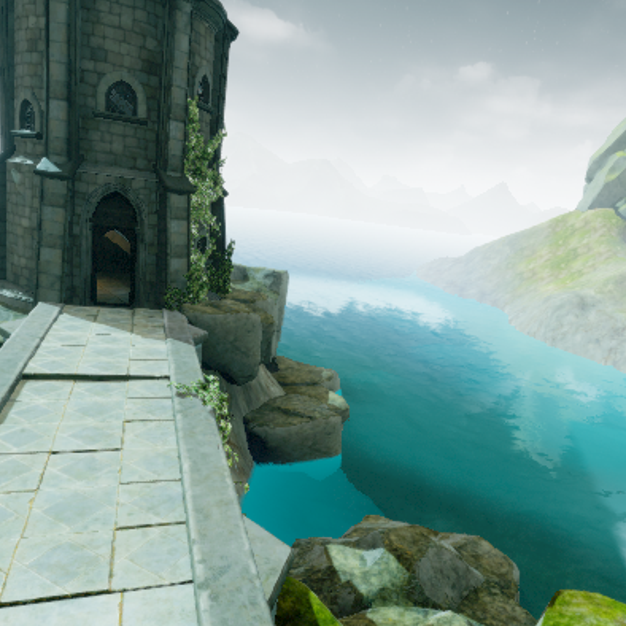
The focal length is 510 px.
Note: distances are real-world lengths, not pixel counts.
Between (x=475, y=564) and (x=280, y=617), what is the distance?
7762 mm

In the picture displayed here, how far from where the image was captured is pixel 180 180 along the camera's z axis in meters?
16.5

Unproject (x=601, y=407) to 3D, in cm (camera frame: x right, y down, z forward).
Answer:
(1931, 638, 3325)

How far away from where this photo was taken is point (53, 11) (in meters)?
14.3

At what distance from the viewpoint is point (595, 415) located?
3288cm

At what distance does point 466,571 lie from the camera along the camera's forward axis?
11140mm

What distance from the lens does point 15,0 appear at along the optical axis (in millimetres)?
15829

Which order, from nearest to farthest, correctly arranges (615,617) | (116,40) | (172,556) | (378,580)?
1. (172,556)
2. (615,617)
3. (378,580)
4. (116,40)

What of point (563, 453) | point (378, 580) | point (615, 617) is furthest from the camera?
point (563, 453)

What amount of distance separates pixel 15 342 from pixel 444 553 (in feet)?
35.4

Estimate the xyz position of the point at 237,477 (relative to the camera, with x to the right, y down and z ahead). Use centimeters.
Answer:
(-237, 525, 1608)

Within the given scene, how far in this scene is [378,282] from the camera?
74825 mm

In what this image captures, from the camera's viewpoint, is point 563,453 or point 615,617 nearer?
point 615,617

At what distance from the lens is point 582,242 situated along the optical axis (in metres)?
57.9

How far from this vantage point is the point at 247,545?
5.92 m

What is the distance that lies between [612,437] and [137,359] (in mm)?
30970

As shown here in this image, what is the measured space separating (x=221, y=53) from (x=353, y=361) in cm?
3689

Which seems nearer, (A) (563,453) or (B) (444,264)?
(A) (563,453)

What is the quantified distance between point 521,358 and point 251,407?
3101cm

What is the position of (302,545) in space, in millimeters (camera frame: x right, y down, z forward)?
(-223, 5445, 11712)

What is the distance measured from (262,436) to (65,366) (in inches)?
312

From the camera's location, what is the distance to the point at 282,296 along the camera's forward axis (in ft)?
85.5
